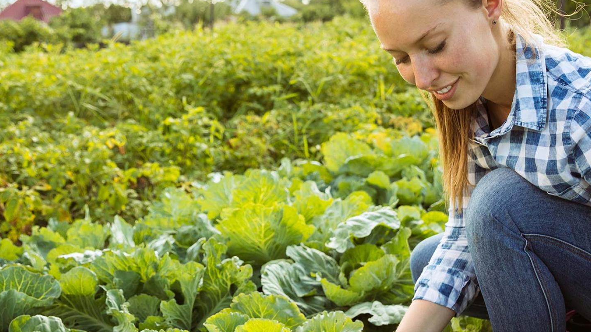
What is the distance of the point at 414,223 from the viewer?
2.15m

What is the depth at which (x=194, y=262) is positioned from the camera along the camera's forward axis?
5.40 ft

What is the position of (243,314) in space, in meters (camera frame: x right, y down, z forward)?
(-0.13, 0.37, 1.45)

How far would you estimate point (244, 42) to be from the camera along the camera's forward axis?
16.3 ft

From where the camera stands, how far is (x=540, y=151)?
119cm

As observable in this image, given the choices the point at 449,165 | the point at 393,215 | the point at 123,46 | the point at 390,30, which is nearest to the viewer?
the point at 390,30

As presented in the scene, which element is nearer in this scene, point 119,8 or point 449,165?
point 449,165

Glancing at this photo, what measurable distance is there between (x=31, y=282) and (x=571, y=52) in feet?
4.72

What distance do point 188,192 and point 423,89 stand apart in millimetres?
2138

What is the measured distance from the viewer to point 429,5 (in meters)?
1.11

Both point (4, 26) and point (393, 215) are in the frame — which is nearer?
point (393, 215)

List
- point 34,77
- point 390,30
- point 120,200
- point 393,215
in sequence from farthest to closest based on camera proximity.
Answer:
point 34,77
point 120,200
point 393,215
point 390,30

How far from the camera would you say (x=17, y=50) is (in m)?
12.3

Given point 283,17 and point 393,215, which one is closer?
point 393,215

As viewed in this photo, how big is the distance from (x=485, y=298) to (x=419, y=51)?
1.81ft

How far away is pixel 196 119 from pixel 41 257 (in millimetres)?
1684

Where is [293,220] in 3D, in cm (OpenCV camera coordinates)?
(-1, 18, 194)

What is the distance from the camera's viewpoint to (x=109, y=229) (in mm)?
2222

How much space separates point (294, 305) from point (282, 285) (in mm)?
246

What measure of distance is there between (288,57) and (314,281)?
129 inches

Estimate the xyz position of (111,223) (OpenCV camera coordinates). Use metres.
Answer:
(-0.87, 0.27, 2.76)

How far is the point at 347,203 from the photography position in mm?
2166

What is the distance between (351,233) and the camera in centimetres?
193
